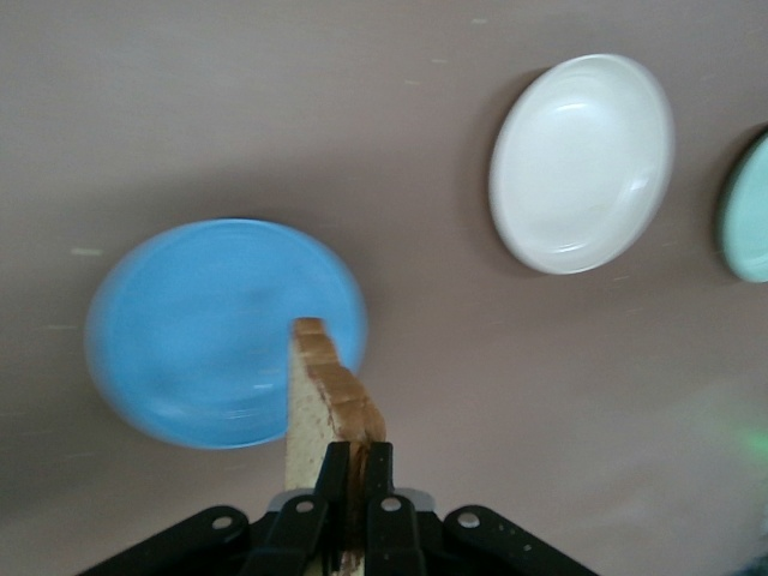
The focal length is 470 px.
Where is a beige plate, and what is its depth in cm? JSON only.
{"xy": [581, 162], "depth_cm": 45.2}
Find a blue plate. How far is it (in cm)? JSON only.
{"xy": [197, 329], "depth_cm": 37.9}
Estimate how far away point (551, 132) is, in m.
0.428
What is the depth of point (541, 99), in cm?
40.9
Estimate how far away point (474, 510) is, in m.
0.111
